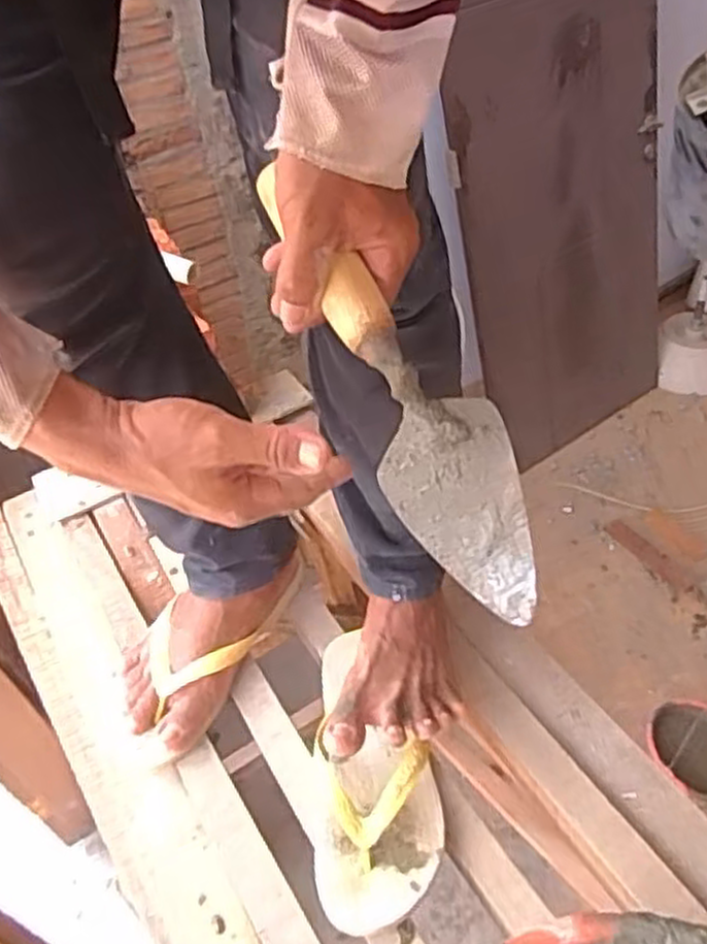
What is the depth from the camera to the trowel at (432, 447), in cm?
41.8
